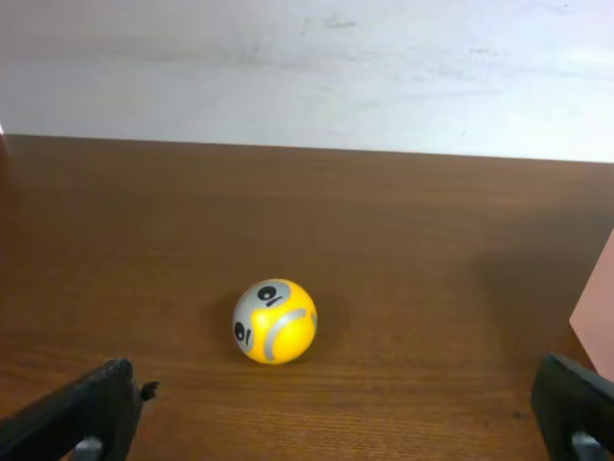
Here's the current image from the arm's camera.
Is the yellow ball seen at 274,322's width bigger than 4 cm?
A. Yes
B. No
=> A
